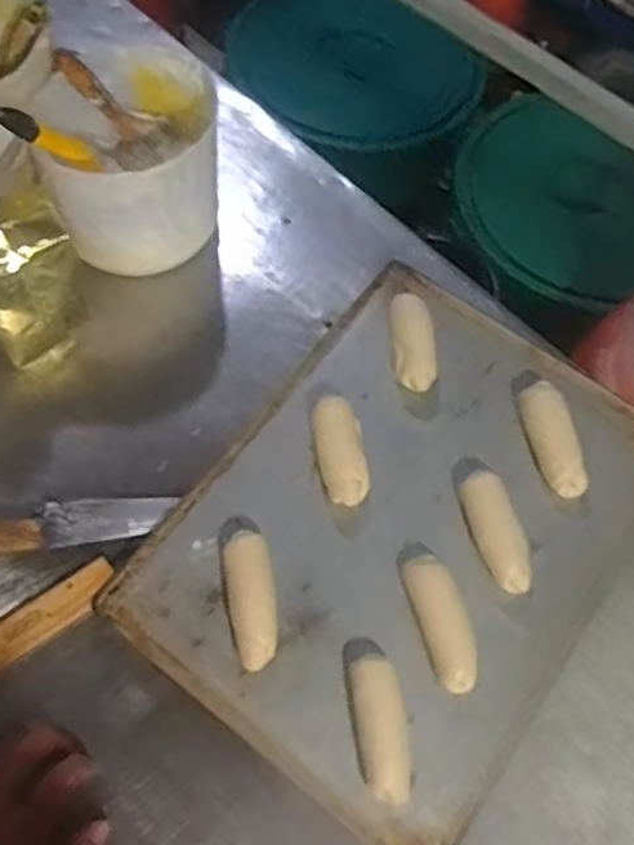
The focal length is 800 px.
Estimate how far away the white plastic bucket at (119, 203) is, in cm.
75.6
